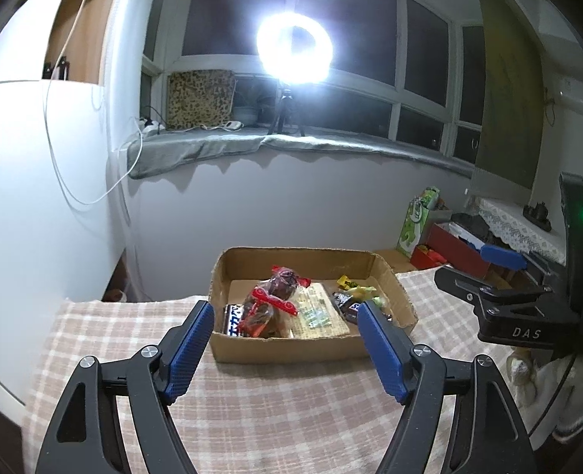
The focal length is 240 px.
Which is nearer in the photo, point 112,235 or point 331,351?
point 331,351

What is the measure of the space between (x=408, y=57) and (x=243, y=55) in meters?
1.259

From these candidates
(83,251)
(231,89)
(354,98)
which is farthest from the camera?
(354,98)

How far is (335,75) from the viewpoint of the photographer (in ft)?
4.083

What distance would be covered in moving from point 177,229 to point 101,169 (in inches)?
12.28

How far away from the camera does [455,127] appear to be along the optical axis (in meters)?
1.619

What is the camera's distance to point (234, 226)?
0.741m

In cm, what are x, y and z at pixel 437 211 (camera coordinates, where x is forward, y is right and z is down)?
(86.3, 62.2, -11.0)

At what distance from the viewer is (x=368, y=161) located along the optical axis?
774mm

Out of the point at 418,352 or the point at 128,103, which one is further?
the point at 128,103

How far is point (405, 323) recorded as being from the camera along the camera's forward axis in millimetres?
277

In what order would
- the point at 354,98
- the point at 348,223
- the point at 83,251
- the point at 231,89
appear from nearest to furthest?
the point at 83,251 < the point at 348,223 < the point at 231,89 < the point at 354,98

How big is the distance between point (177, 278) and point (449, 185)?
126.2 cm

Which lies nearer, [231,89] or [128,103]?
[128,103]

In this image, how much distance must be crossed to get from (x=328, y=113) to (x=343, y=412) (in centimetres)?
154.5

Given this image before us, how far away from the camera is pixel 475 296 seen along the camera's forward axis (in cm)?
11.6

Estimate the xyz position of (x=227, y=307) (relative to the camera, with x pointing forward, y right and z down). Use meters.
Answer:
(0.297, -0.085, 0.094)

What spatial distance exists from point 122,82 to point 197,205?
0.497m

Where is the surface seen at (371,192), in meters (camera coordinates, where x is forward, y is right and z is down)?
(0.838, 0.300, -0.168)

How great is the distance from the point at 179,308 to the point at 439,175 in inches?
43.55

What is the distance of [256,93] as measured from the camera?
44.19 inches

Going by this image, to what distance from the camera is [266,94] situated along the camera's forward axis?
1.145m

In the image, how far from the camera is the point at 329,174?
2.474ft
